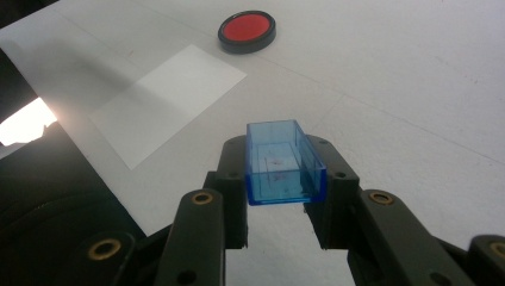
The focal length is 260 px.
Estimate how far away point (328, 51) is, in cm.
27.3
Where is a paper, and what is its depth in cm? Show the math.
Location: (145, 114)
Edges: (109, 143), (215, 58)
Apparent size = √((215 − 109)² + (143 − 58)²) = 136 px
Physical size ≈ 14.6 cm
Distance from the camera = focal length × physical size ÷ apparent size = 260 × 14.6 ÷ 136 = 27.9 cm
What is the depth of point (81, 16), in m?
0.43
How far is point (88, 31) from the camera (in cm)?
39.3
